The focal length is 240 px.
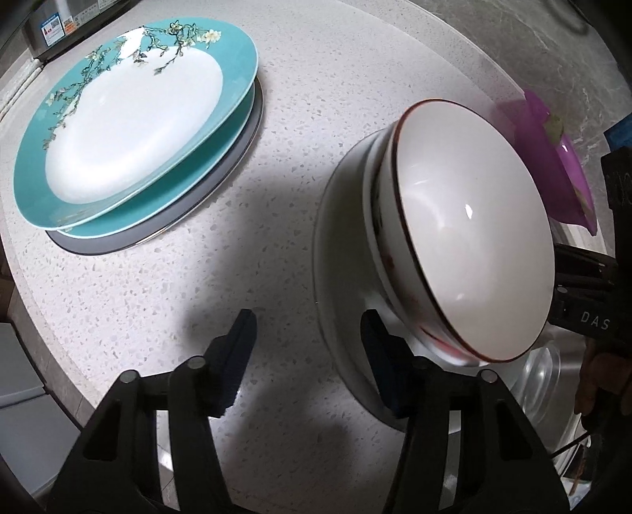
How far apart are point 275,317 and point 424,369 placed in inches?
3.26

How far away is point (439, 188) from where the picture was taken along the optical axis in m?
0.129

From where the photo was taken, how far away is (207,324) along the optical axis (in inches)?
4.66

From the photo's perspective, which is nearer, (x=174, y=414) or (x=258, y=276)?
(x=174, y=414)

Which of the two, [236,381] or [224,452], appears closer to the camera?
[236,381]

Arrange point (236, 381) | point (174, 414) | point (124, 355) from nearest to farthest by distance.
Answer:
1. point (174, 414)
2. point (236, 381)
3. point (124, 355)

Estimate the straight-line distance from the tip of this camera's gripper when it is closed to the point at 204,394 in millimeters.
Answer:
78

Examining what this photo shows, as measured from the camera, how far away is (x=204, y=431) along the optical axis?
0.044m

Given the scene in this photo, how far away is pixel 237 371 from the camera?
7.8 centimetres

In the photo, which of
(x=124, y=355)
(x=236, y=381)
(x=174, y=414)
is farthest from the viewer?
(x=124, y=355)

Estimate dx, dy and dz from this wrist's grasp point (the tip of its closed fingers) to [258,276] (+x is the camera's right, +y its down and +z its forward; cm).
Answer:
(-2.9, -2.5, 0.0)

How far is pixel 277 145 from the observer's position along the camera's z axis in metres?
0.151

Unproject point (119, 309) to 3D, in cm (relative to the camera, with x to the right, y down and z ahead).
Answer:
(-11.0, 2.9, 10.7)

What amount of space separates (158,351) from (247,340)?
6.2cm

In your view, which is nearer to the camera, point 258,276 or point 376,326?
point 376,326

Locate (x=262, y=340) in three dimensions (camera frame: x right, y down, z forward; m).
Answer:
(-0.026, 0.044, 0.124)

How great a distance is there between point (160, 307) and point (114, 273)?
3.8 centimetres

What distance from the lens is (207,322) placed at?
0.389 ft

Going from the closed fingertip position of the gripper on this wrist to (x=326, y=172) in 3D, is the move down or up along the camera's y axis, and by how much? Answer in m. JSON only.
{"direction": "up", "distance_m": 0.091}

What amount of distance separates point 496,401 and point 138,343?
0.162 meters

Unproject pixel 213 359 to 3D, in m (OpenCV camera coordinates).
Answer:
(-0.032, 0.033, 0.071)

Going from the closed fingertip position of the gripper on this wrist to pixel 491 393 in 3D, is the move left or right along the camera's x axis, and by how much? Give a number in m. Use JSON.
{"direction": "right", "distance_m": 0.056}

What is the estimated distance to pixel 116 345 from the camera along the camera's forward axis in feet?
0.333

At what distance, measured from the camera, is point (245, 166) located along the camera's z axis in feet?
0.468

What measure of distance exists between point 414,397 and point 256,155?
0.153 metres

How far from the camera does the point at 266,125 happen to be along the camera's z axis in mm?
153

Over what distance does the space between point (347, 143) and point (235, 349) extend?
0.154 metres
